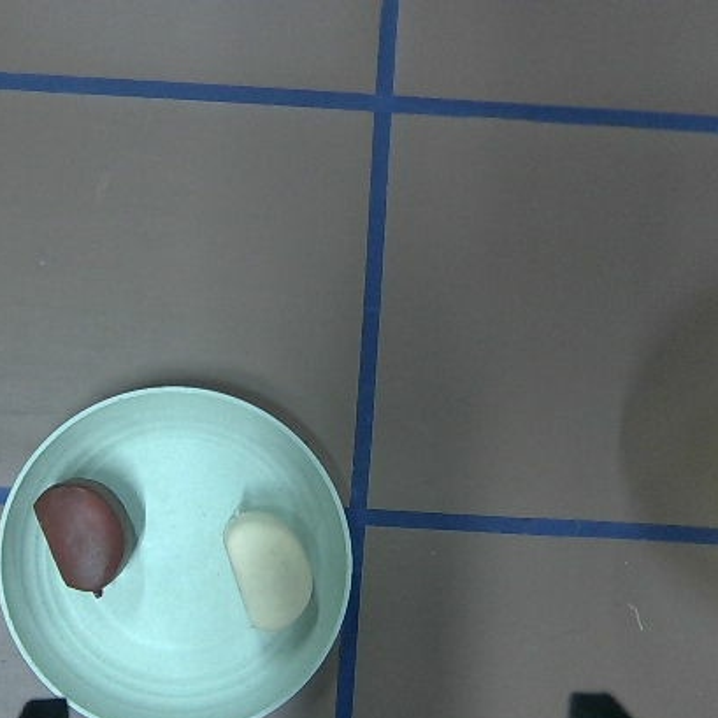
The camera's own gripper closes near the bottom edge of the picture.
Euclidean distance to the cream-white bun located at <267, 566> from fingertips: 29.0 centimetres
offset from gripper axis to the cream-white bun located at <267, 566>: 0.3 centimetres to the left / 5.2 centimetres down
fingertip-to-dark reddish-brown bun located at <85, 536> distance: 30.2 centimetres
